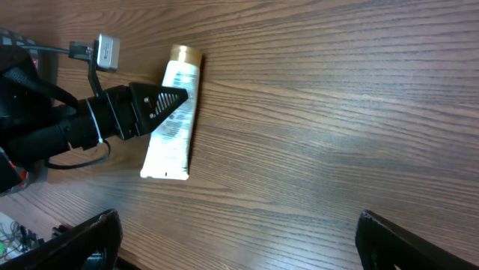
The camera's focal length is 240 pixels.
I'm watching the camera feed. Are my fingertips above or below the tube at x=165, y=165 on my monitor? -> In the photo, the fingertips are below the tube at x=165, y=165.
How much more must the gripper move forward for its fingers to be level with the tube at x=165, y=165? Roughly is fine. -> The tube at x=165, y=165: 28 centimeters.
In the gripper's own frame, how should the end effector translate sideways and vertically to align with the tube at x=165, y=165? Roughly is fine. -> It's 12 centimeters left and 15 centimeters down in the gripper's frame.
